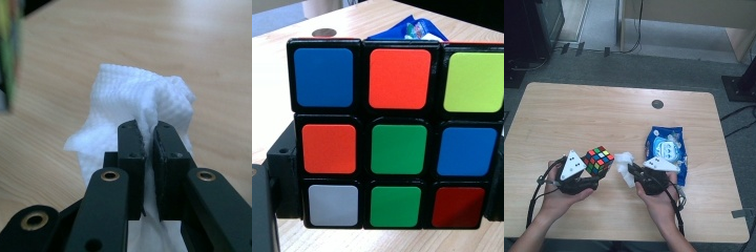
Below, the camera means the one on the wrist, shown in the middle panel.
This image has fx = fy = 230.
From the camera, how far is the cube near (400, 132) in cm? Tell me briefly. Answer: Approximately 6.8 centimeters.
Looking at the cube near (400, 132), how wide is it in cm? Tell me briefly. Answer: roughly 1.6 centimeters
